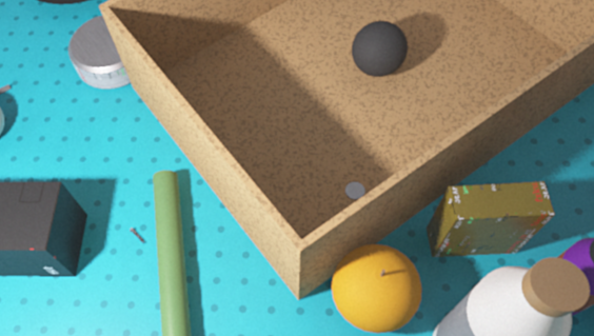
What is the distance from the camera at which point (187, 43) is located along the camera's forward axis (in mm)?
589

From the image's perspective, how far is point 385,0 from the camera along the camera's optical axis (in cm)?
64.8

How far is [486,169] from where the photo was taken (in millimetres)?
540

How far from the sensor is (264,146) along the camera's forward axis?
548 millimetres

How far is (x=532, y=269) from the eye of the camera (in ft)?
1.01

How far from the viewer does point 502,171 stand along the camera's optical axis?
1.768 ft

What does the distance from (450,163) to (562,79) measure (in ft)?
0.42

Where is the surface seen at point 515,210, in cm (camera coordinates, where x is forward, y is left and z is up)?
(42.6, -16.5, -3.2)

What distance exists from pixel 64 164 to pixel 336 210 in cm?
28.2

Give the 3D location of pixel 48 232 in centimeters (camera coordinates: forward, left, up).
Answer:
(42.7, 20.5, -5.3)

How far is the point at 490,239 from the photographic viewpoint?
0.46 meters

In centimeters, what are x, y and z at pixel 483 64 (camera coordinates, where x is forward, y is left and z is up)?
(60.0, -19.7, 10.9)

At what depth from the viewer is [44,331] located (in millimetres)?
455

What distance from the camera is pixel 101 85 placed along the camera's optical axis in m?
0.58
